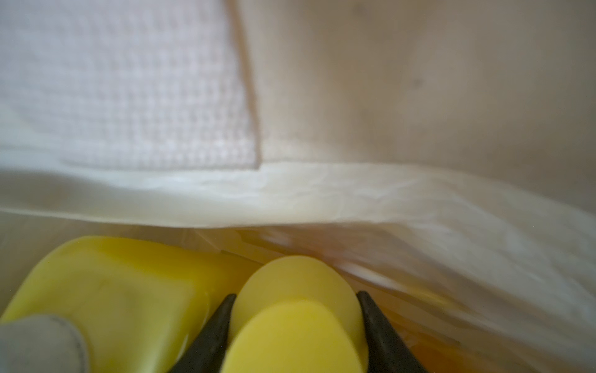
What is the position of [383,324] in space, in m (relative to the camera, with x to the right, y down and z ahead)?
(0.031, 0.046, 0.074)

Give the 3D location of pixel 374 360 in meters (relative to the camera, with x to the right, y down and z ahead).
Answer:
(0.028, 0.060, 0.076)

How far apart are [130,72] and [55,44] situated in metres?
0.01

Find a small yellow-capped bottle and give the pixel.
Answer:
(290,338)

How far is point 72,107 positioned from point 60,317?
0.06 meters

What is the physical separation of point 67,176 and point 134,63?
3.2cm

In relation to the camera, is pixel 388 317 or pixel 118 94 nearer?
pixel 118 94

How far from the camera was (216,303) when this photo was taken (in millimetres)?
80

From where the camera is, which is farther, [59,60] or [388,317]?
[388,317]

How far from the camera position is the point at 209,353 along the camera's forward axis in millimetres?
64

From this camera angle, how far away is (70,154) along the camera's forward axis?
2.03 inches

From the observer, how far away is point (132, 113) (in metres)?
0.05

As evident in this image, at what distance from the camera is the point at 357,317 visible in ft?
0.25

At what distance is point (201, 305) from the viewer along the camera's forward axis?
0.08 m

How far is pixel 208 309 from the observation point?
0.256 ft

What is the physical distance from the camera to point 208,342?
0.216 ft
